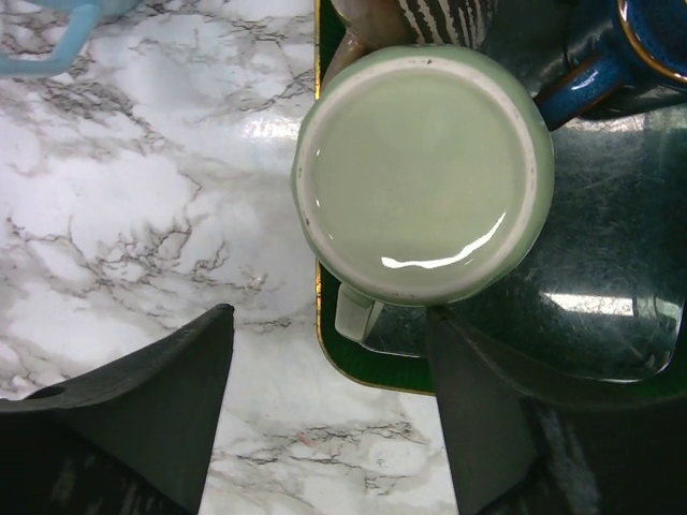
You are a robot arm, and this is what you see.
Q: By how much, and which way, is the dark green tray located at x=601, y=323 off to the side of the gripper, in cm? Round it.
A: Right: 13 cm.
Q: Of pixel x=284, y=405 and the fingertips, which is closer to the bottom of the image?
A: Pixel x=284, y=405.
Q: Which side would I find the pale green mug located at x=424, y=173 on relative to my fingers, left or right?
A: Right.
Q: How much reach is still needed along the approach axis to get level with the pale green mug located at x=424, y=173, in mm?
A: ~15 mm.
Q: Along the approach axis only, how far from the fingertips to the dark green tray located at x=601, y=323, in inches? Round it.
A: ~1 in.
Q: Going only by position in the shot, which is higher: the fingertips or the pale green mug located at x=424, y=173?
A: The pale green mug located at x=424, y=173.
